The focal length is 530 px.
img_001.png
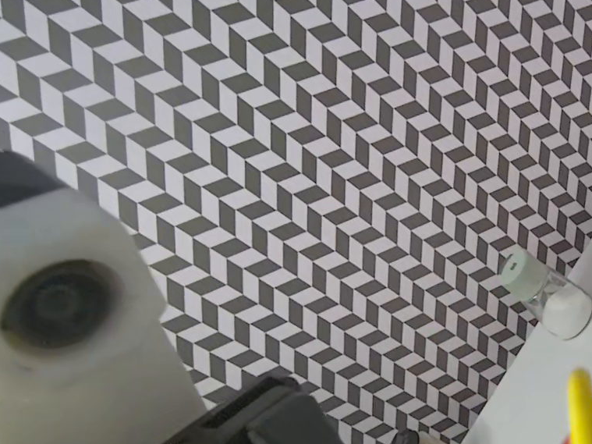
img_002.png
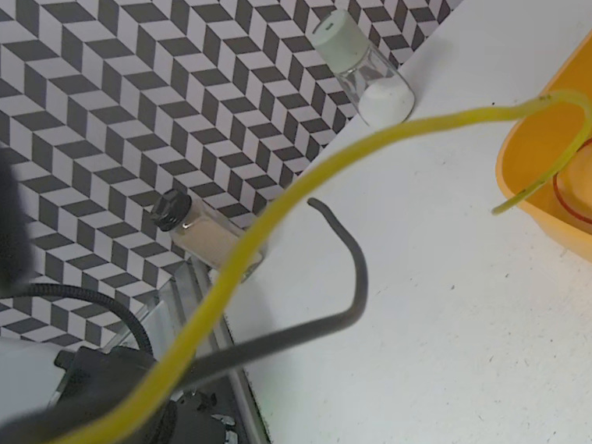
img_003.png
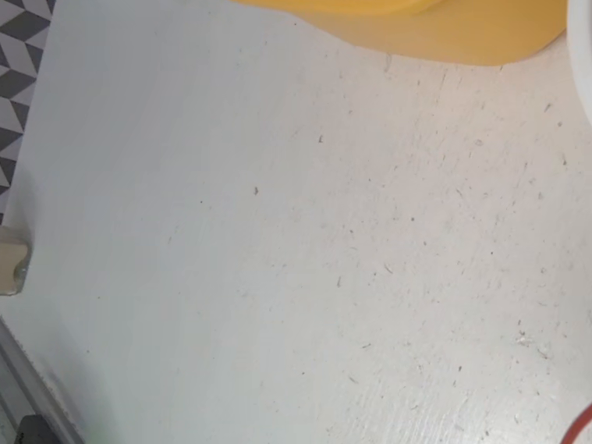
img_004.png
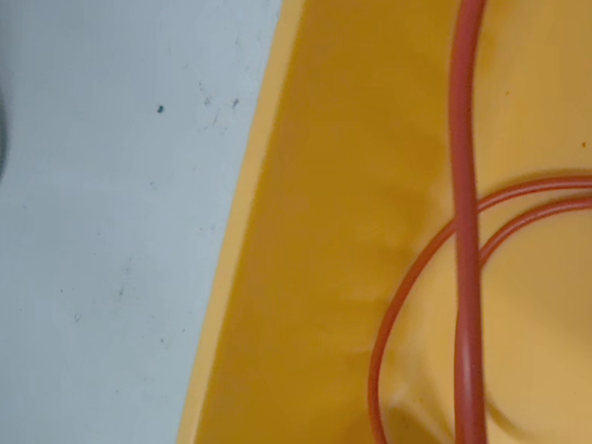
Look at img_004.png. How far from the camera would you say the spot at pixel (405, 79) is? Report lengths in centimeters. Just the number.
13.3
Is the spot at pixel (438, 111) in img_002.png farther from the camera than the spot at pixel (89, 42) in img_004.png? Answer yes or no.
yes
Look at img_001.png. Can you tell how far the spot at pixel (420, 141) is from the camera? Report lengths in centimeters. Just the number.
68.2
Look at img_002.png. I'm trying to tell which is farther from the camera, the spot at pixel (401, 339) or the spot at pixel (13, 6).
spot at pixel (13, 6)
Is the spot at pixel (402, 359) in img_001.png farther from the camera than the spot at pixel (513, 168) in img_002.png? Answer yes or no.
yes
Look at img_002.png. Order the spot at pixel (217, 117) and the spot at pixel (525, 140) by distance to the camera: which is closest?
spot at pixel (525, 140)
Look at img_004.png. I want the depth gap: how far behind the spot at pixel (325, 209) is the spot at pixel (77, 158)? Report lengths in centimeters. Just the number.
17.0
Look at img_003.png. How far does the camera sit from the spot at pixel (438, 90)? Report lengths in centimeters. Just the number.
23.4
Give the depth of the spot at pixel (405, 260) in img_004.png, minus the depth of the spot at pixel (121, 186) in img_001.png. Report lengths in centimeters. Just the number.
-52.6
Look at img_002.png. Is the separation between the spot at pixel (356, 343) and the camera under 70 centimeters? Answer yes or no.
yes
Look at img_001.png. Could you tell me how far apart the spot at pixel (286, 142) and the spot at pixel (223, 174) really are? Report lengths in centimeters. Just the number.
8.0
